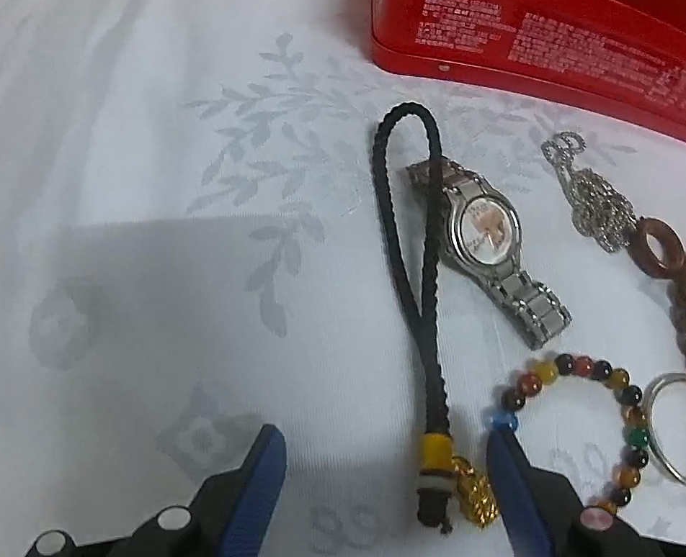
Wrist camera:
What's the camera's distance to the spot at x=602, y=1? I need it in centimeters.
About 13.9 cm from the camera.
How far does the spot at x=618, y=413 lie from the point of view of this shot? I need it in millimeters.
It's roughly 130 mm from the lens.
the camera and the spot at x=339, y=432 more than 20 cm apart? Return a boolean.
false
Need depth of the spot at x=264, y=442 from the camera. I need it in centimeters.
Its depth is about 10.6 cm.
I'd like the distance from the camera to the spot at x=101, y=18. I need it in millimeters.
About 219 mm.
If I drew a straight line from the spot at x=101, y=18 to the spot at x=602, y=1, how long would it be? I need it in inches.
About 11.0 in apart.
